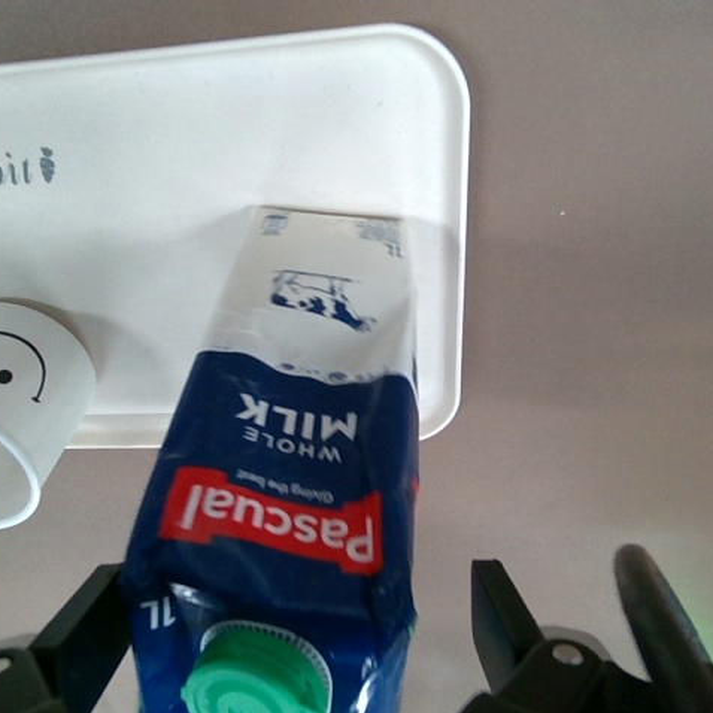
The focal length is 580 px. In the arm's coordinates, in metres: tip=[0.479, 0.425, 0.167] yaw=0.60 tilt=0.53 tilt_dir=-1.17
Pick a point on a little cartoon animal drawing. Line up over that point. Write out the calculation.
Little cartoon animal drawing: at (308, 291)
Spot straight below the gripper: (349, 283)
Offset right in the image ≈ -0.009 m
Offset up in the image ≈ 0.039 m
Image right, in the arm's axes = (cos(yaw), sin(yaw)) = (cos(0.60), sin(0.60)) = (0.825, 0.565)
Image up, in the arm's axes = (-sin(yaw), cos(yaw)) = (-0.565, 0.825)
Move = offset right × image right + offset up × image up = -0.009 × (0.825, 0.565) + 0.039 × (-0.565, 0.825) = (-0.029, 0.027) m
Target = tip + move = (0.479, 0.425) + (-0.029, 0.027) = (0.450, 0.452) m
Distance to move = √((-0.029)² + 0.027²) = 0.040 m
Lined up to begin with (within 0.02 m)? 0.040 ≥ 0.02, so no
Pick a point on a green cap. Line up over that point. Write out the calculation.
Green cap: at (251, 671)
Spot straight below the gripper: (349, 283)
Offset right in the image ≈ -0.003 m
Offset up in the image ≈ 0.026 m, after correcting for the viewing angle (in raw pixels, the point is below the landing spot)
Image right, in the arm's axes = (cos(yaw), sin(yaw)) = (cos(0.60), sin(0.60)) = (0.825, 0.565)
Image up, in the arm's axes = (-sin(yaw), cos(yaw)) = (-0.565, 0.825)
Move = offset right × image right + offset up × image up = -0.003 × (0.825, 0.565) + 0.026 × (-0.565, 0.825) = (-0.017, 0.020) m
Target = tip + move = (0.479, 0.425) + (-0.017, 0.020) = (0.462, 0.445) m
Distance to move = √((-0.017)² + 0.020²) = 0.026 m
Lined up to begin with (within 0.02 m)? 0.026 ≥ 0.02, so no
